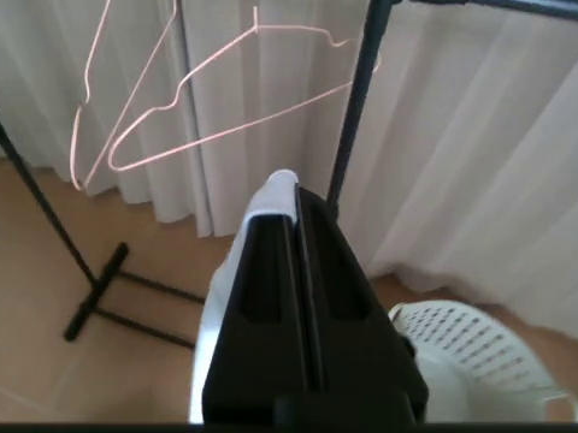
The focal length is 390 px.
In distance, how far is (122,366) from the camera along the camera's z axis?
1.27 metres

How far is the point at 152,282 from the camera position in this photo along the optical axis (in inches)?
57.10

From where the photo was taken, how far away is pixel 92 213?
1.64 m

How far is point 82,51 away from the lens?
1.06m

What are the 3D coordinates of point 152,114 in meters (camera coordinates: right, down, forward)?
(-0.417, -0.310, 1.162)

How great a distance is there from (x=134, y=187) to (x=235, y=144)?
0.57 meters

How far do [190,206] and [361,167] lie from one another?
719 millimetres

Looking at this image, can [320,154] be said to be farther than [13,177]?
No

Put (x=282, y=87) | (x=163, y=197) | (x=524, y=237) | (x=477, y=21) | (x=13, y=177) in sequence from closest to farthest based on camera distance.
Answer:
(x=477, y=21), (x=282, y=87), (x=524, y=237), (x=163, y=197), (x=13, y=177)

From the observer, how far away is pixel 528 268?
1250 millimetres

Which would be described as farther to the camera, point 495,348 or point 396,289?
point 396,289

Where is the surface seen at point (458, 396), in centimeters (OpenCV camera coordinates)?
(53.6, 57.3, 127.3)

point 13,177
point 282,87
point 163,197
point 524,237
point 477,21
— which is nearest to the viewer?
point 477,21

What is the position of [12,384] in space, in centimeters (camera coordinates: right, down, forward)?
(-90.8, 55.3, 120.5)

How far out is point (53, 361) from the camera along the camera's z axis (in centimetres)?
125.9

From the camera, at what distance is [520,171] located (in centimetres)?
95.9

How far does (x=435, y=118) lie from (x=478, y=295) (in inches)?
32.46

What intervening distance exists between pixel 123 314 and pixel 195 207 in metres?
0.47

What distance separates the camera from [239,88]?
105.2 cm

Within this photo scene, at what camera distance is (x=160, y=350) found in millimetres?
1319

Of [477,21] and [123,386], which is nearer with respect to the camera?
[477,21]

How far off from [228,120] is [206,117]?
0.07 meters

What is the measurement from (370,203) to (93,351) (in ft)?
3.48
